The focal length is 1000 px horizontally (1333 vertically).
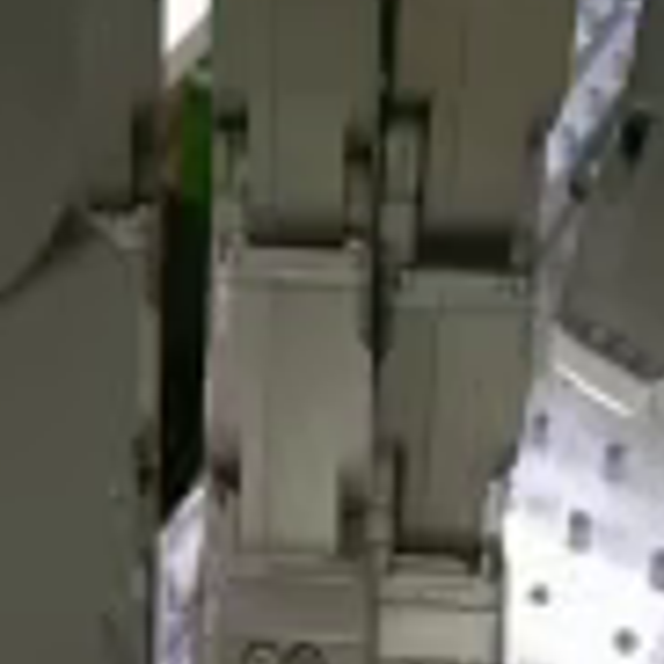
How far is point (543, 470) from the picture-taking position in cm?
32.1

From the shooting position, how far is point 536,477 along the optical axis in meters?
0.32

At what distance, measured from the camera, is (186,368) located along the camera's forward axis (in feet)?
3.14

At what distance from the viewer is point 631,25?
0.49 meters

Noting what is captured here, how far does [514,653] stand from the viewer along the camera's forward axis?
279 mm

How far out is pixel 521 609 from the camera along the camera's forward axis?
289mm

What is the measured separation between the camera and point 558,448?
1.070ft

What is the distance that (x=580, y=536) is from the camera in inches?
11.91
